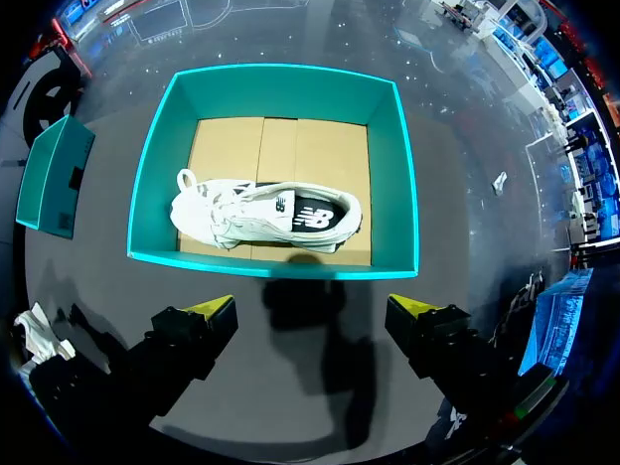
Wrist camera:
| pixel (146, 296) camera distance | 31 centimeters. |
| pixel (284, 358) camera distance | 33 centimeters. |
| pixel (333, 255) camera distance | 36 centimeters. |
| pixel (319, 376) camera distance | 33 centimeters. |
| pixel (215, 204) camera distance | 27 centimeters. |
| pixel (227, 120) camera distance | 36 centimeters. |
